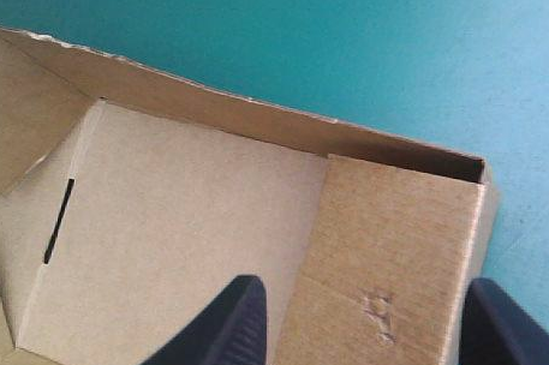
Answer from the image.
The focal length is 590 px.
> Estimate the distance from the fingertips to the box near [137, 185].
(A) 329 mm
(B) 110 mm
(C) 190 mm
A
